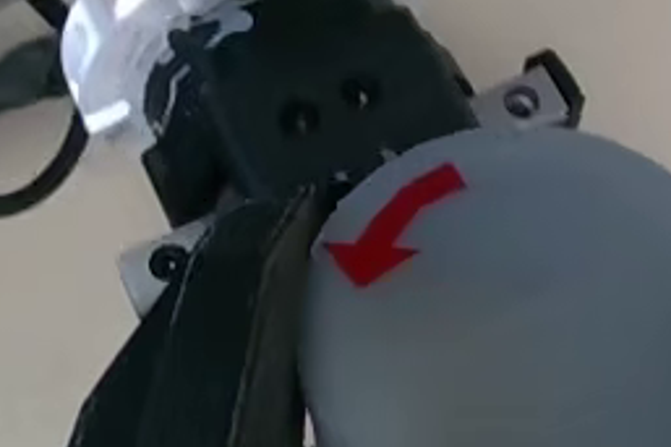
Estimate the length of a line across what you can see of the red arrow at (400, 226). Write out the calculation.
True span ≈ 1.9 cm
Edges: (343, 271), (463, 178)
Apparent span = √((463 − 343)² + (271 − 178)²) = 152 px
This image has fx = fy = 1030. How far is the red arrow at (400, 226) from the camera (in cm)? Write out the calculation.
Depth = focal length × true span ÷ apparent span = 1030 × 1.9 ÷ 152 = 12.9 cm
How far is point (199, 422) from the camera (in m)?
0.084
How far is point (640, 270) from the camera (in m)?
0.112
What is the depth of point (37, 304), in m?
0.359
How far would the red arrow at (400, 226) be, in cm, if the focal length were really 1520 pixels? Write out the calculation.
Depth = focal length × true span ÷ apparent span = 1520 × 1.9 ÷ 152 = 19.0 cm
